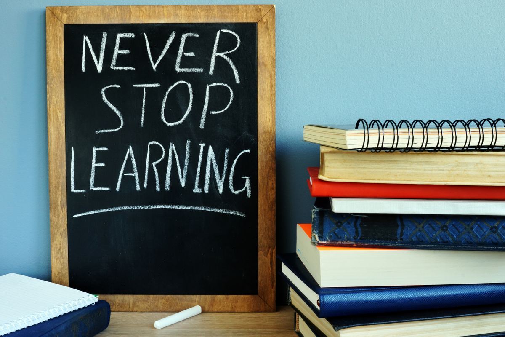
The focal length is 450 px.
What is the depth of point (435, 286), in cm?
47.6
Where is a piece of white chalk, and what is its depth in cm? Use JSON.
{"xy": [177, 316], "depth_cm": 57.1}
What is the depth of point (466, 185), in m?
0.470
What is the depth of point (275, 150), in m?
0.607
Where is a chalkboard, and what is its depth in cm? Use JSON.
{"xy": [162, 154], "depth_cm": 60.3}
